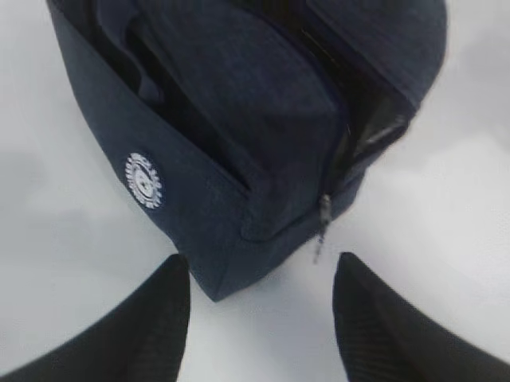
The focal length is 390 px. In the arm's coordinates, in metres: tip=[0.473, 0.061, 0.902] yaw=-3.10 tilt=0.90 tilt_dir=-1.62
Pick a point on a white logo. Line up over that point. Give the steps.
White logo: pixel (143, 181)
Spot straight below the gripper: (231, 345)
Offset right in the image ~ -0.059 m
Offset up in the image ~ 0.083 m
Image right, in the arm's axes = (cos(yaw), sin(yaw)) = (cos(-3.10), sin(-3.10)) = (-0.999, -0.042)
Image up, in the arm's axes = (-sin(yaw), cos(yaw)) = (0.042, -0.999)
Move = offset right * image right + offset up * image up = -0.059 * (-0.999, -0.042) + 0.083 * (0.042, -0.999) = (0.062, -0.080) m
Target = tip + move = (0.473, 0.061) + (0.062, -0.080) = (0.535, -0.019) m
Distance to move = sqrt(0.062**2 + (-0.080)**2) = 0.101 m
Lined up already (within 0.02 m)? 0.101 >= 0.02, so no
